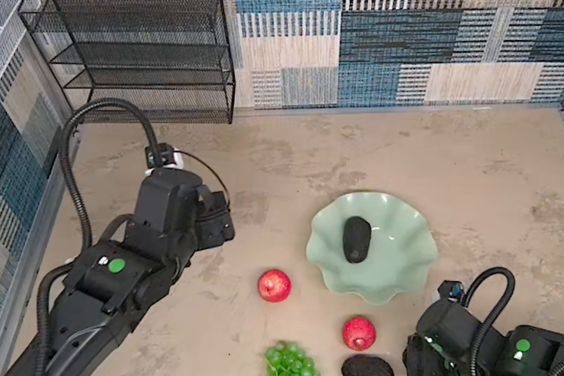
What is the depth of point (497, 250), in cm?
100.6
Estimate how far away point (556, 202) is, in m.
1.07
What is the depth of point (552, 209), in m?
1.06
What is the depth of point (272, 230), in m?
1.03
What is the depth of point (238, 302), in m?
0.94
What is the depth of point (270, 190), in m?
1.09
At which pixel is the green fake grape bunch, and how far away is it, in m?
(292, 375), 0.813 m
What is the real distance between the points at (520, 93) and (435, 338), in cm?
79.4
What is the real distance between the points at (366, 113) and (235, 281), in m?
0.53
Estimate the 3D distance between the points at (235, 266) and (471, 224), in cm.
46.7
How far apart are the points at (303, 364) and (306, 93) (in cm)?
63.5
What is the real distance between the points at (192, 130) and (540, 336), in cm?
85.0
